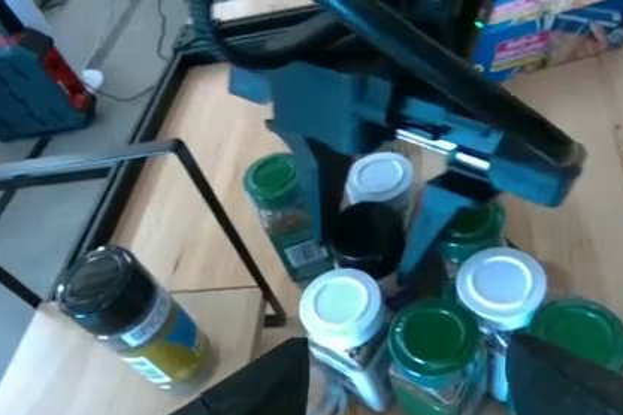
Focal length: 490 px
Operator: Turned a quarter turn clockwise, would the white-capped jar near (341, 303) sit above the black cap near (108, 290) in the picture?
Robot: no
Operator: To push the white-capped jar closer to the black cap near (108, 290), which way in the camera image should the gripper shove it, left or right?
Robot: left
